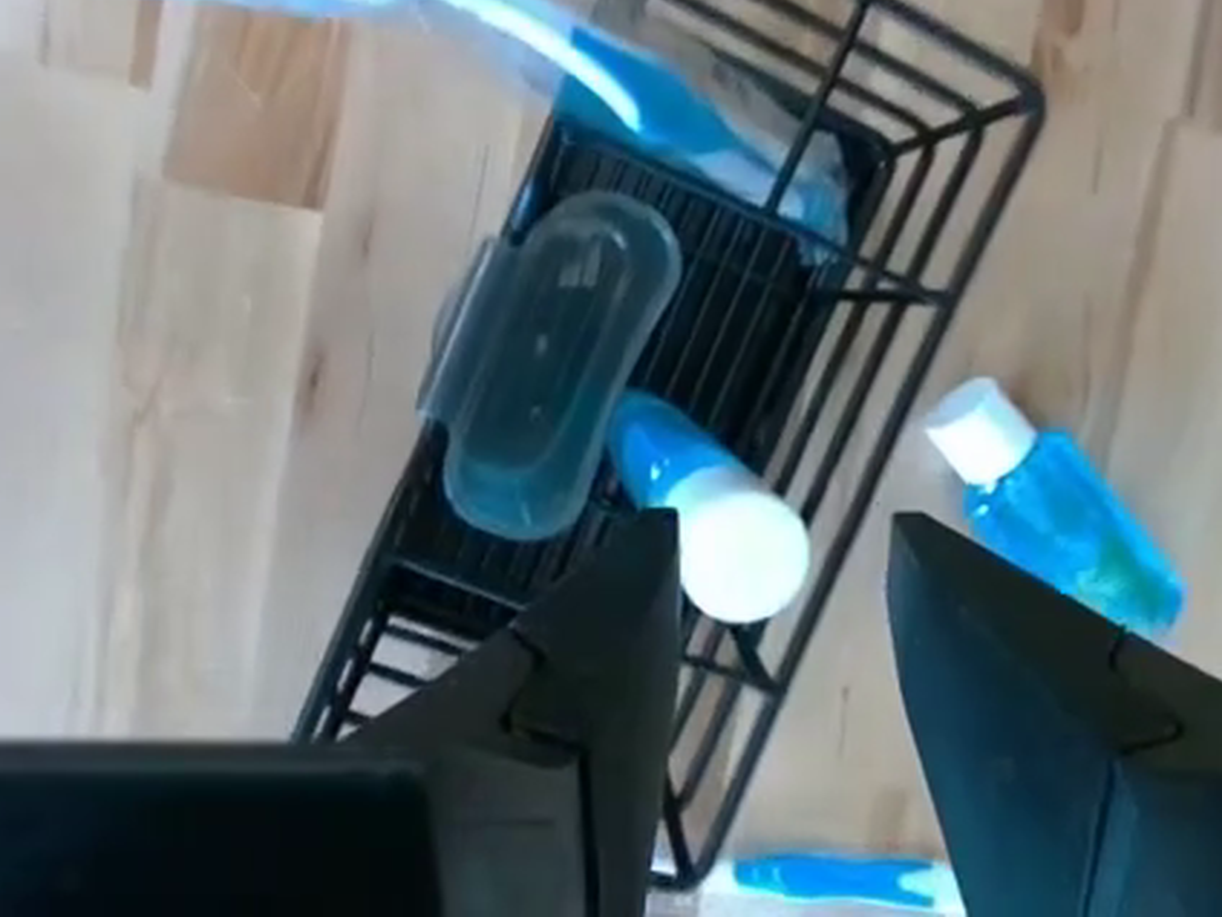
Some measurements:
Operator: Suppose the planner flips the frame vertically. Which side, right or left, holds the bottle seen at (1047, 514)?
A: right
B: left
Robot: A
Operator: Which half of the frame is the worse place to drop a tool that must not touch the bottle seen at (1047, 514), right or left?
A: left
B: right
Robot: B
